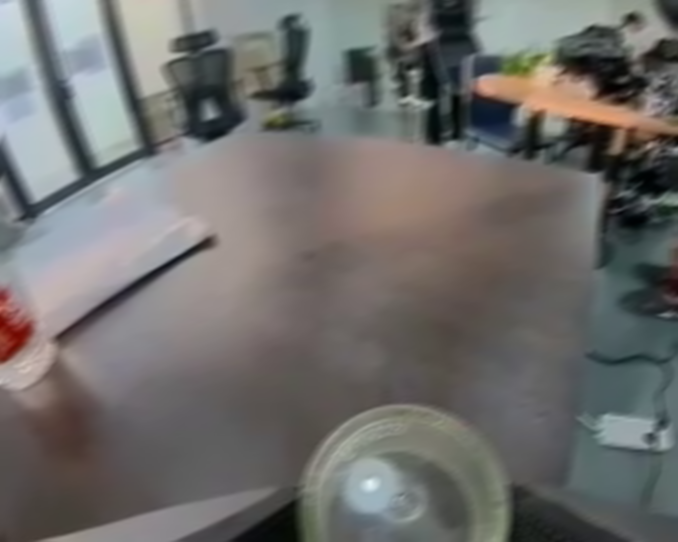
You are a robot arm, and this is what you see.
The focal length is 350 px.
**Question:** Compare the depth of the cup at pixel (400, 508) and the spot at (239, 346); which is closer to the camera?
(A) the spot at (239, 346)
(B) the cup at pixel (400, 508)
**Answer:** B

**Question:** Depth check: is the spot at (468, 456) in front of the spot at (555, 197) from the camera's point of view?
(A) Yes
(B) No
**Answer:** A

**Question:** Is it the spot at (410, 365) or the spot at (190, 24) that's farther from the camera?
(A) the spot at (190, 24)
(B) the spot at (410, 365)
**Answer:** A

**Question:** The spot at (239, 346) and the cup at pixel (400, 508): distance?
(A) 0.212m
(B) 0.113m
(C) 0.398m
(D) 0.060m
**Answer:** A

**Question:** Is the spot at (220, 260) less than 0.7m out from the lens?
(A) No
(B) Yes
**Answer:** B

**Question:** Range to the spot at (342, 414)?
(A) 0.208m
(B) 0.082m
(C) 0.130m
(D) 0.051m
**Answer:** A

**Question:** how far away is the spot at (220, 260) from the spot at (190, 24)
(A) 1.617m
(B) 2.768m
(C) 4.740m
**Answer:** C

